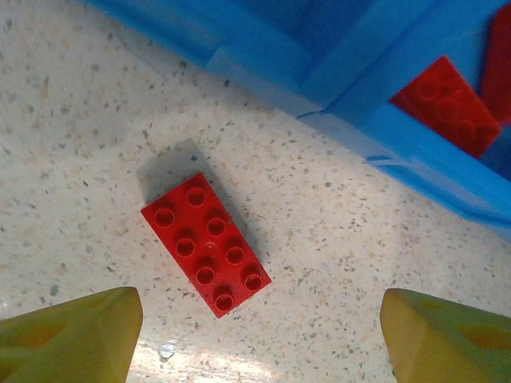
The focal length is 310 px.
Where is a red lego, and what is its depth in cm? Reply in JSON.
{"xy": [190, 221], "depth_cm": 13.9}
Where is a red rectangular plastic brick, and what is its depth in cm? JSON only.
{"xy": [496, 87], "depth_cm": 17.4}
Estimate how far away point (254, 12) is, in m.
0.151
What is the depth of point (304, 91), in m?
0.105
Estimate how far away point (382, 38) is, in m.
0.084
